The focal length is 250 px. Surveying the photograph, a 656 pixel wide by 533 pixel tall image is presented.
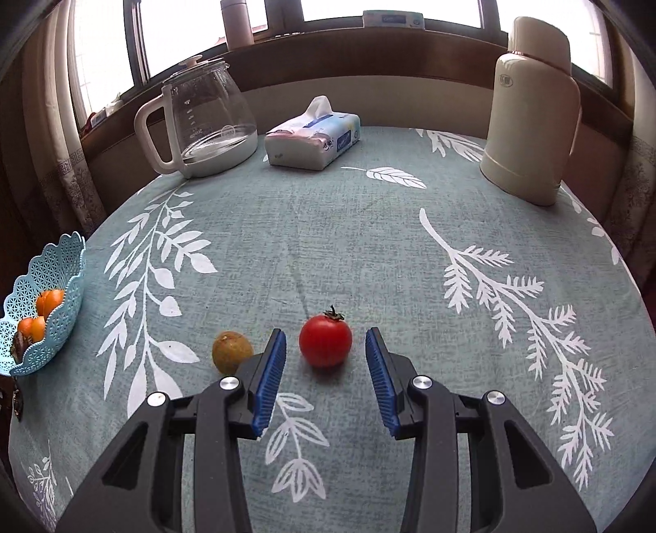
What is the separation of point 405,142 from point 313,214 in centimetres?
23.4

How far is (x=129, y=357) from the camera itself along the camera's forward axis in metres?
0.147

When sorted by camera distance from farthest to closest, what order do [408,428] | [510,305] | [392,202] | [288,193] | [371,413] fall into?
[288,193] > [392,202] > [510,305] > [371,413] > [408,428]

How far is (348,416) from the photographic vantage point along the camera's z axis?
11.6 cm

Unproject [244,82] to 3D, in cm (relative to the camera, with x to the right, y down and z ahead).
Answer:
(-18.8, -43.8, 44.4)

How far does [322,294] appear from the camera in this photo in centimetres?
17.4

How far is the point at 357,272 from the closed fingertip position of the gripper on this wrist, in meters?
0.068

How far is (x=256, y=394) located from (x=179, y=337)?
0.121 metres

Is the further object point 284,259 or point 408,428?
point 284,259

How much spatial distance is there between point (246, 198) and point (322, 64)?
38.1 cm

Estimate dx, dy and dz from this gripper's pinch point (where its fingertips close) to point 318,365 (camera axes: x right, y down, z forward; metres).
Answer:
(-0.005, 0.015, 0.002)

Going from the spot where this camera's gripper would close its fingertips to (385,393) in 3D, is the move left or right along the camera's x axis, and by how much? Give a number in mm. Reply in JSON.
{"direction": "right", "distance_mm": 20}

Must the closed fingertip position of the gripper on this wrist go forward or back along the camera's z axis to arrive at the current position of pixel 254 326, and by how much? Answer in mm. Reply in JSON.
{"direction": "forward", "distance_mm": 33}

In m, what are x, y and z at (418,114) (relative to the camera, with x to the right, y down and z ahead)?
(0.198, -0.334, 0.439)

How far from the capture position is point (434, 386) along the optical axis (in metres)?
0.073

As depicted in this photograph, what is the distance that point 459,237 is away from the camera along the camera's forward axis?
0.193m

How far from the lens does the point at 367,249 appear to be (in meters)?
0.197

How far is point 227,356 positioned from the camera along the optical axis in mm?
127

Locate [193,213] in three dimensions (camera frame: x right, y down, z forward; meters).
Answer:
(-0.158, -0.068, 0.268)

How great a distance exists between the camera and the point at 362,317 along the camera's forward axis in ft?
0.519

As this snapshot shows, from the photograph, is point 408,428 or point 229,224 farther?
point 229,224

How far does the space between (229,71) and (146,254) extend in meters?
0.490

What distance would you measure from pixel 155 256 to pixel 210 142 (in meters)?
0.221

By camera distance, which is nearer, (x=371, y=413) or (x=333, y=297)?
(x=371, y=413)

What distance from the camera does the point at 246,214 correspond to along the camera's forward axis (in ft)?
0.815

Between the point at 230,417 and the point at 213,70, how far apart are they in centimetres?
42.6

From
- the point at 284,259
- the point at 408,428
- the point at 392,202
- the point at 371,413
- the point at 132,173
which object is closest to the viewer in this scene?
the point at 408,428
